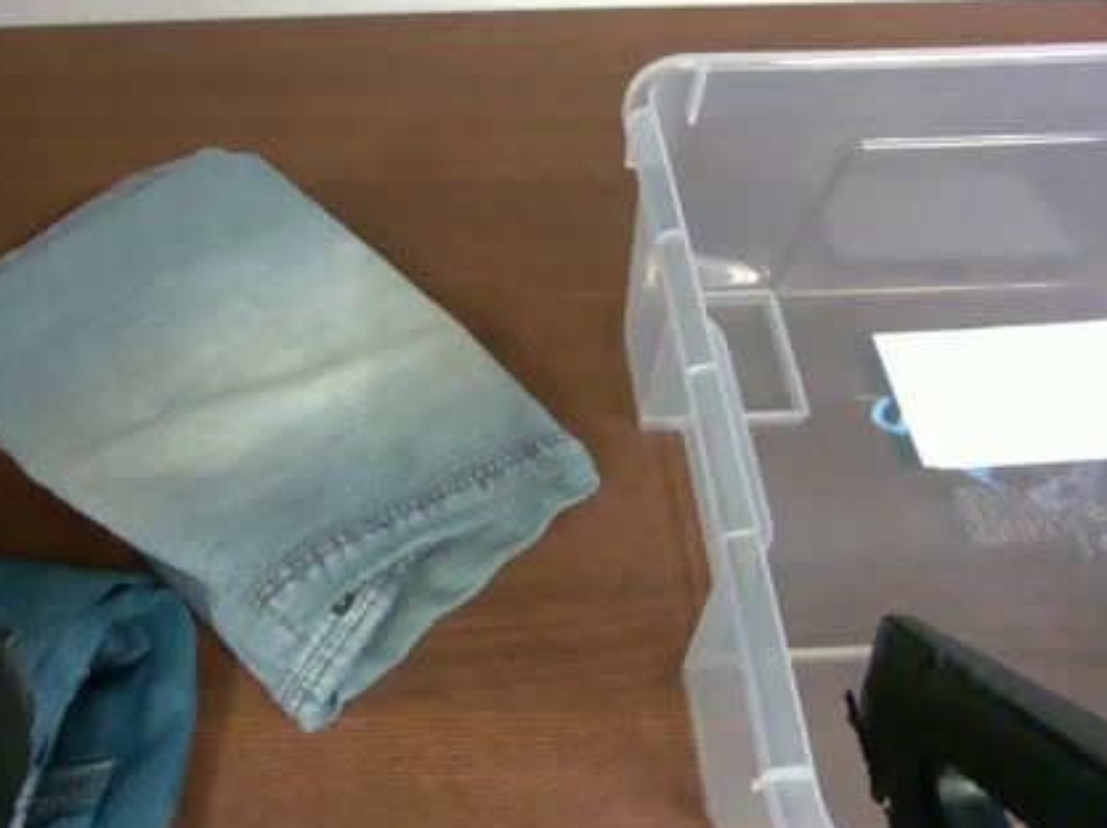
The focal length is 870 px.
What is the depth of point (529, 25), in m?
0.553
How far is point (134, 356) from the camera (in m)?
0.357
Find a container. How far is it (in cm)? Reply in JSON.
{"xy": [1039, 184], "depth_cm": 37.0}
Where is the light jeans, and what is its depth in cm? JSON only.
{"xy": [195, 356], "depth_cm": 36.2}
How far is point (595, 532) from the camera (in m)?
0.366
